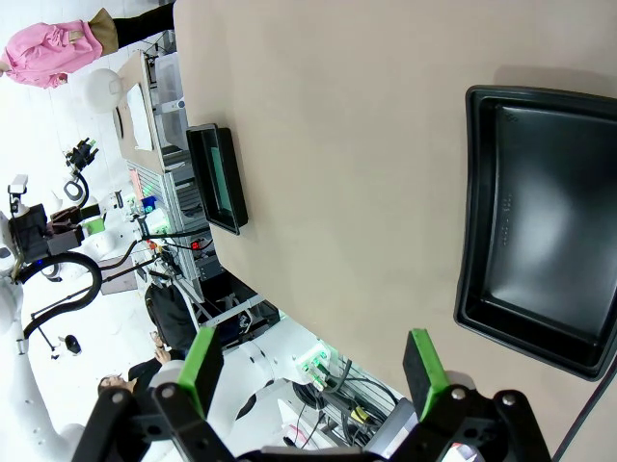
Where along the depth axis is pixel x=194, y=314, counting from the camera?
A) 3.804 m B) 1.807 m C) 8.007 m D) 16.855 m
B) 1.807 m

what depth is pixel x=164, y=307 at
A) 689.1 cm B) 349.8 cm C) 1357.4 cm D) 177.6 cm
D) 177.6 cm

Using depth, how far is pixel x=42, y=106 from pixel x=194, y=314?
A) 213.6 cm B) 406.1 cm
A) 213.6 cm

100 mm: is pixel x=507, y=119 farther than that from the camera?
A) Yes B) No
A) Yes

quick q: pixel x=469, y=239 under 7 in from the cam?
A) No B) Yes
A) No

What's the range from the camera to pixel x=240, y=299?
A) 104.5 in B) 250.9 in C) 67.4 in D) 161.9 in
A) 104.5 in

